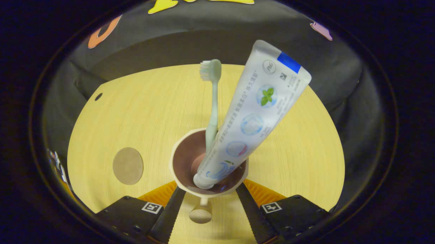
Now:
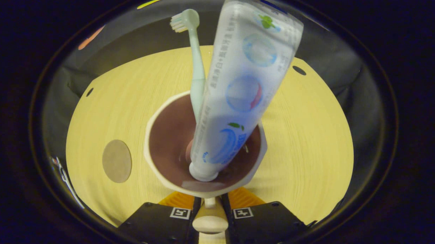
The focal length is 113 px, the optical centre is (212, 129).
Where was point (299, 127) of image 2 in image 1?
[288, 144]
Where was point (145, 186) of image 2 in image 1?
[154, 188]
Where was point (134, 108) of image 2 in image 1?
[146, 121]
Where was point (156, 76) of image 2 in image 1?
[166, 92]
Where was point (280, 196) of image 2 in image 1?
hidden
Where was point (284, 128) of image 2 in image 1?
[275, 145]
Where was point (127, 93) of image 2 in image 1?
[139, 105]
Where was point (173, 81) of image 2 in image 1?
[183, 99]
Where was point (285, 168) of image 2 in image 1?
[273, 178]
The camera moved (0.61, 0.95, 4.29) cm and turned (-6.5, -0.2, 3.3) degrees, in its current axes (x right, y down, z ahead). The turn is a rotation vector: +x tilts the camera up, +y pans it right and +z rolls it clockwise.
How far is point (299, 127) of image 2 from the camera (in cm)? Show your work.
In image 1: (288, 144)
Lens distortion: too large to triangulate
Depth ~ 17.3 cm
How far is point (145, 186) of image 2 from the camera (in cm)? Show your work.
In image 1: (154, 188)
Lens distortion: too large to triangulate
Depth ~ 13.8 cm
